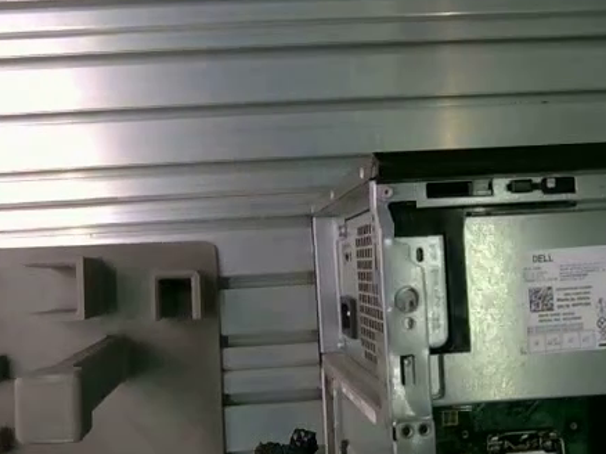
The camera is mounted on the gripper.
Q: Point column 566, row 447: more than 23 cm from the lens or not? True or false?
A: True.
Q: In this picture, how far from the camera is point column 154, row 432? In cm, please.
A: Approx. 34.9 cm.
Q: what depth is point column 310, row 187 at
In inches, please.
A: Approx. 15.0 in.
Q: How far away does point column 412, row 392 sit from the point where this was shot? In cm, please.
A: Approx. 20.9 cm.
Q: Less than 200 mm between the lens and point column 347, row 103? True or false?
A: False.
